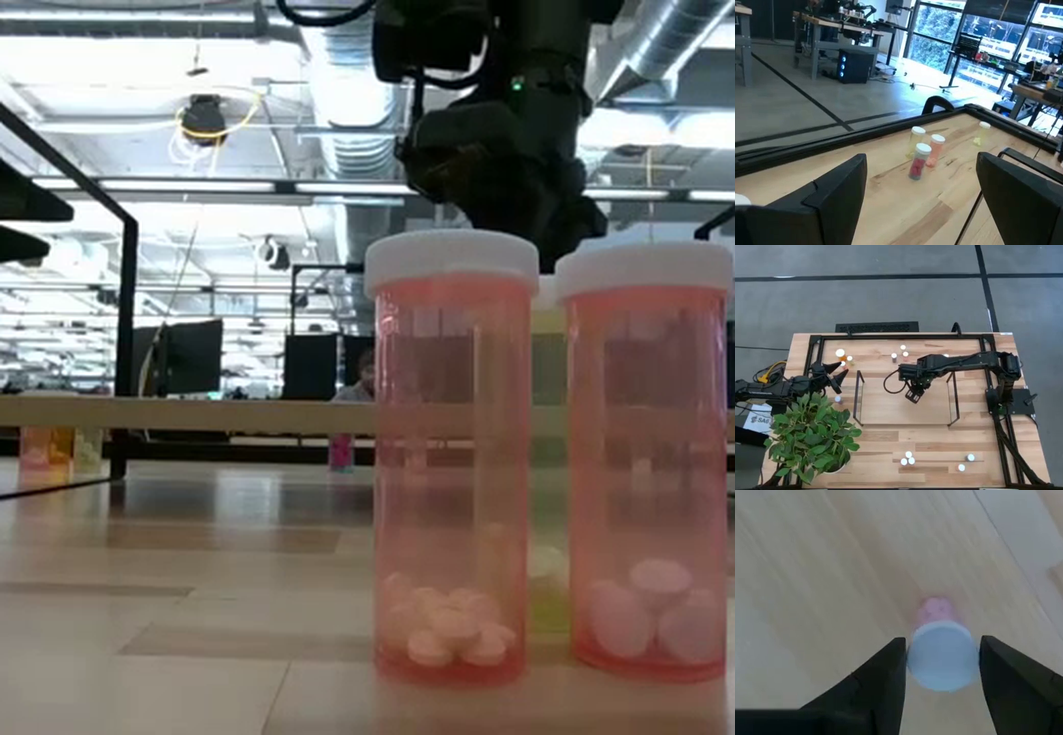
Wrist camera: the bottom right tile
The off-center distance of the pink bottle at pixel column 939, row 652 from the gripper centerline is 0.002 metres left.
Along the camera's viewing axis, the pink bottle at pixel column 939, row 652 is 0.103 metres out.
